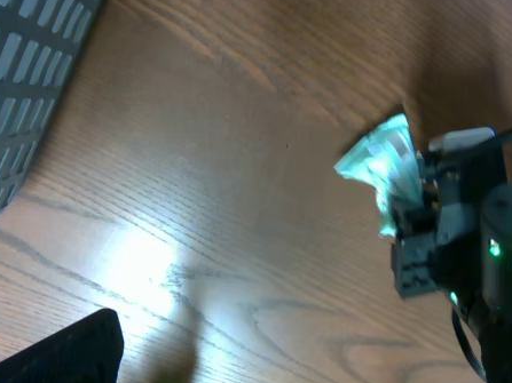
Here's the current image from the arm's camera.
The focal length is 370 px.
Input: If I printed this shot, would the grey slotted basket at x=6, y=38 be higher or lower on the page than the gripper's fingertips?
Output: Higher.
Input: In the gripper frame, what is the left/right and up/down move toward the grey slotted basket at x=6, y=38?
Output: Left: 5.9 inches, then up: 2.5 inches.
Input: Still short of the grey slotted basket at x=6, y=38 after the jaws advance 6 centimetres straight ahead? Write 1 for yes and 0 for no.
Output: 1
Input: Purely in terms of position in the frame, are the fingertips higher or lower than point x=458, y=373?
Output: Higher.
